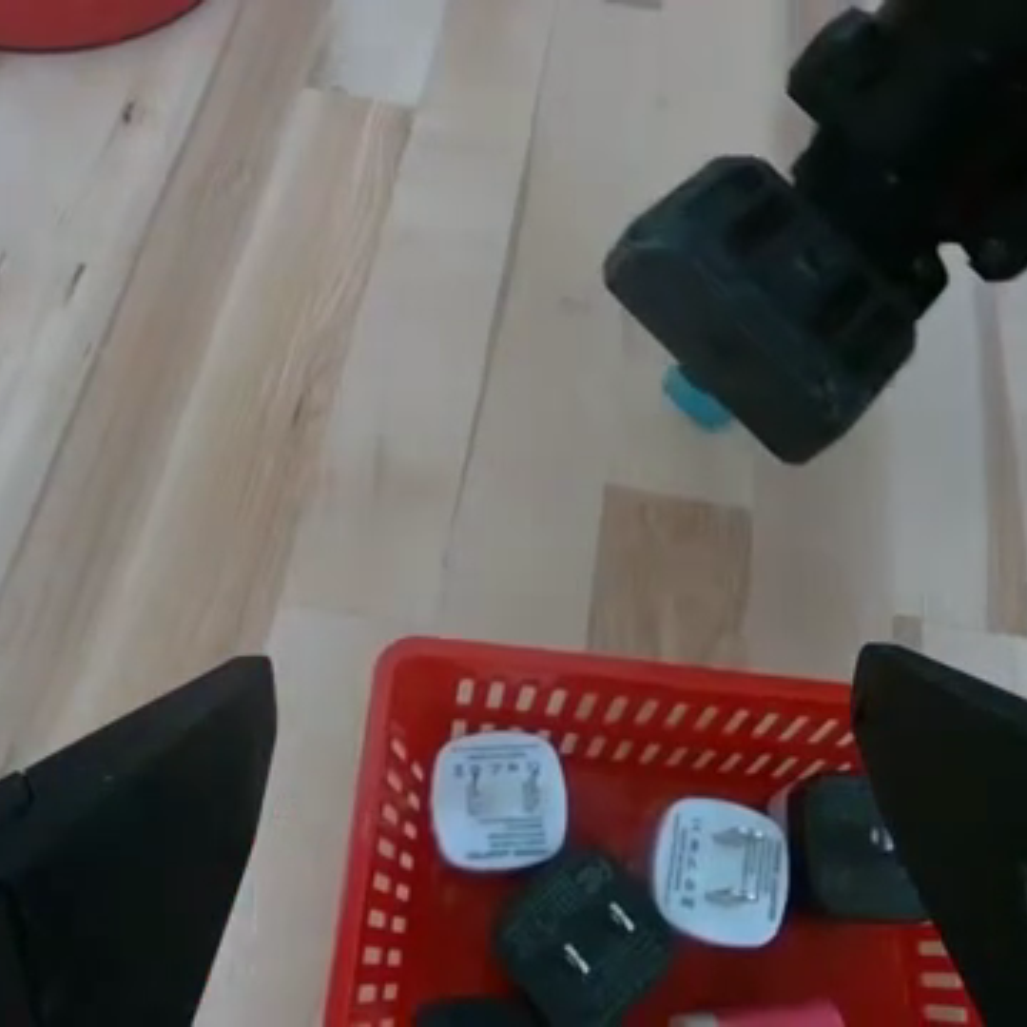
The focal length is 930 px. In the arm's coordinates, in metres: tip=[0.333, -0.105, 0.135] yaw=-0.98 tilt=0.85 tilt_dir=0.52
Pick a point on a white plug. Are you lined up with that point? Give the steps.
White plug: at (500, 788)
Spot straight below the gripper: (500, 841)
Offset right in the image ≈ -0.001 m
Offset up in the image ≈ 0.011 m
Image right, in the arm's axes = (cos(yaw), sin(yaw)) = (cos(-0.98), sin(-0.98)) = (0.557, -0.830)
Image up, in the arm's axes = (-sin(yaw), cos(yaw)) = (0.830, 0.557)
Move = offset right · image right + offset up · image up = -0.001 · (0.557, -0.830) + 0.011 · (0.830, 0.557) = (0.009, 0.007) m
Target = tip + move = (0.333, -0.105) + (0.009, 0.007) = (0.342, -0.098) m
Distance to move = √(0.009² + 0.007²) = 0.011 m
Lined up (within 0.02 m)? 0.011 < 0.02, so yes
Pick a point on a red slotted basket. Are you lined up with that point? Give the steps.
Red slotted basket: at (666, 731)
Spot straight below the gripper: (500, 841)
Offset right in the image ≈ 0.039 m
Offset up in the image ≈ 0.026 m
Image right, in the arm's axes = (cos(yaw), sin(yaw)) = (cos(-0.98), sin(-0.98)) = (0.557, -0.830)
Image up, in the arm's axes = (-sin(yaw), cos(yaw)) = (0.830, 0.557)
Move = offset right · image right + offset up · image up = 0.039 · (0.557, -0.830) + 0.026 · (0.830, 0.557) = (0.043, -0.018) m
Target = tip + move = (0.333, -0.105) + (0.043, -0.018) = (0.376, -0.123) m
Distance to move = √(0.043² + (-0.018)²) = 0.047 m
Lined up (within 0.02 m)? 0.047 ≥ 0.02, so no
